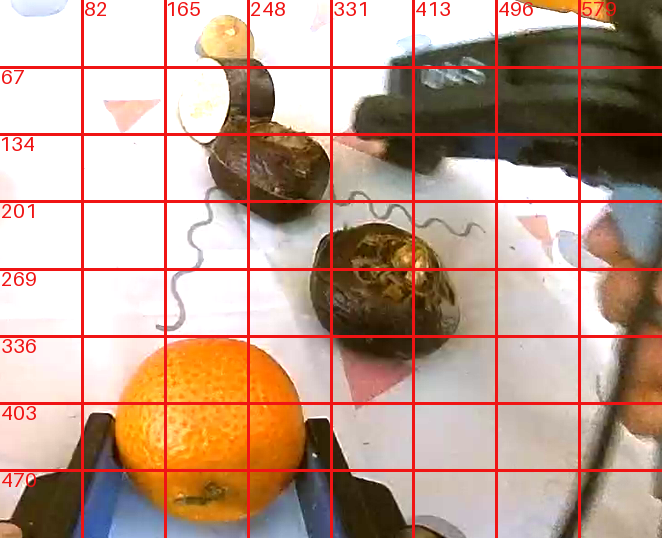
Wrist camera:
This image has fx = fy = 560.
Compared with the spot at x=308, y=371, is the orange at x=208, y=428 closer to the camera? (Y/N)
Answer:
Y
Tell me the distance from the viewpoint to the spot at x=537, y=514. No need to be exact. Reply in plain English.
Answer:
Depth: 6 inches.
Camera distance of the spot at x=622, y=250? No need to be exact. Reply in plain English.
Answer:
The camera is 6 inches from the spot at x=622, y=250.
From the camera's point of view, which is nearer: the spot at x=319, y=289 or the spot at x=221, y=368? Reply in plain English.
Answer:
It looks like the spot at x=221, y=368 is nearer.
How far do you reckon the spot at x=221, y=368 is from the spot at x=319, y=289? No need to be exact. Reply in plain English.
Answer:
I'd say 2 inches.
